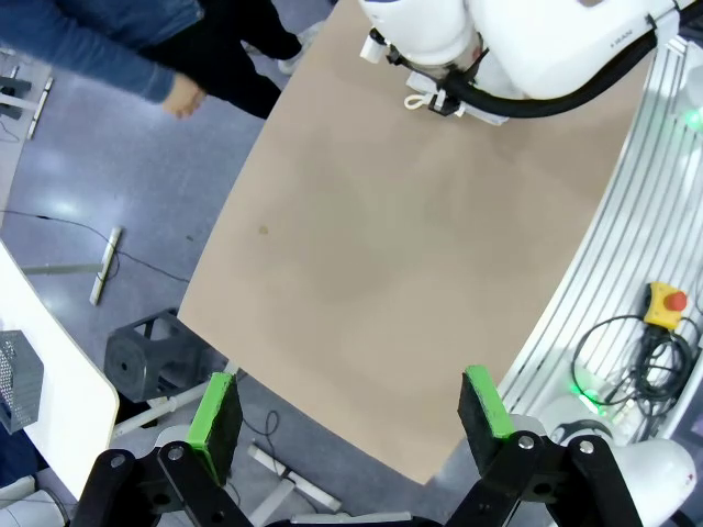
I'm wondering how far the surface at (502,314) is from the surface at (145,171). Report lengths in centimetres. 193.9 centimetres
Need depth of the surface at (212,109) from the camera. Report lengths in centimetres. 175.6 centimetres
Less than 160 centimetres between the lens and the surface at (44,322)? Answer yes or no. yes
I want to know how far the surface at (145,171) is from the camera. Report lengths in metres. 1.881 metres
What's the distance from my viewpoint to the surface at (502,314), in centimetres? 61.2 centimetres
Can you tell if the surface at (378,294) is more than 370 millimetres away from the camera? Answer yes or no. yes
